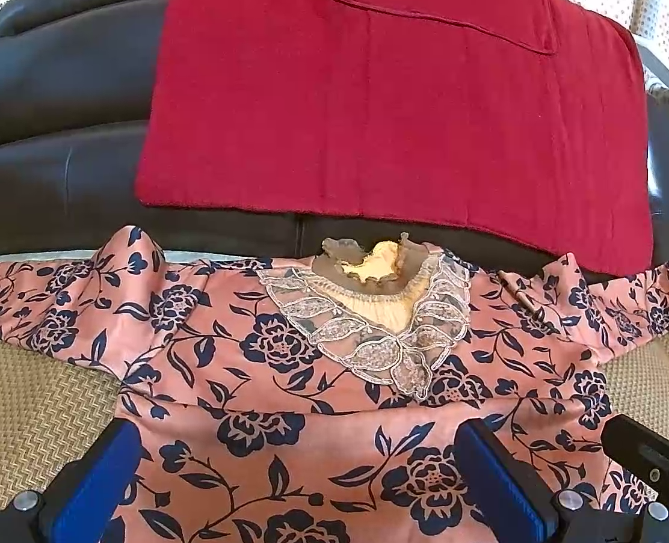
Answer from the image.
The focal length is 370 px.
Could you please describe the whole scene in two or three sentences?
A pink garment with a dark floral pattern and a lace collar is spread out in front of a black, leather-like couch. A red cloth is draped over the couch behind it, and woven beige fabric shows at the sides. Blue and black gripper parts are visible along the bottom edge.

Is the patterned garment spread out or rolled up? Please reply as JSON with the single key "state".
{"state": "spread out"}

How far is the pink floral blouse at pixel (297, 443) from where the picture was taken in inches?
approximately 10 inches

Give an estimate of the distance between the pink floral blouse at pixel (297, 443) and the spot at (156, 311). Report lengths in inches.
approximately 7 inches

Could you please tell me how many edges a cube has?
Twelve edges.

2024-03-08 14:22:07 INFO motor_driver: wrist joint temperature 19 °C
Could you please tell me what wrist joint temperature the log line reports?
The log reports a wrist joint temperature of 19 °C.

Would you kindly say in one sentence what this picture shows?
The picture shows a floral top with a lace collar laid out on a couch, with a red cloth behind it and gripper fingers in the foreground.

Is the spot at (114, 24) more in the foreground than the spot at (433, 317)?
no

